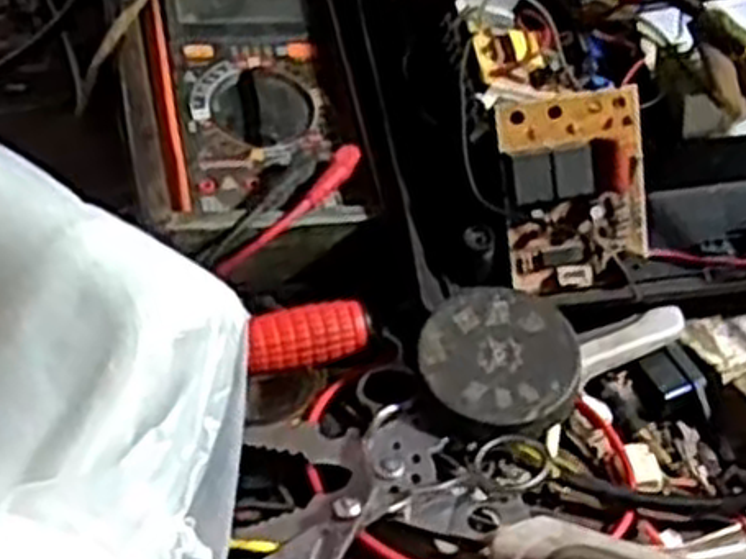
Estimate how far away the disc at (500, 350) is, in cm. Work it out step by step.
Edges: (417, 359), (582, 359)
Real span ≈ 5.9 cm
Apparent span = 582 − 417 = 165 px
Focal length ≈ 1130 px
Depth = focal length × real span / apparent span = 1130 × 5.9 / 165 = 40.4 cm
